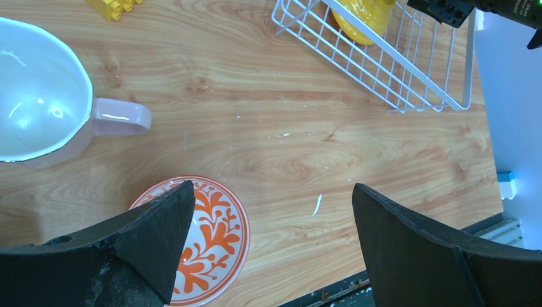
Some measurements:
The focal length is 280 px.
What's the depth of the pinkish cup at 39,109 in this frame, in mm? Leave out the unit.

238

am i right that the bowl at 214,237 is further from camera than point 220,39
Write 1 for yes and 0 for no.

0

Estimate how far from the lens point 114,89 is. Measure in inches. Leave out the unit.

10.8

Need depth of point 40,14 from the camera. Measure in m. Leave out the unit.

0.252

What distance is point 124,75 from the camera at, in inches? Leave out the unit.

11.1

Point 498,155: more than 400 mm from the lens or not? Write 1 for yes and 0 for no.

1

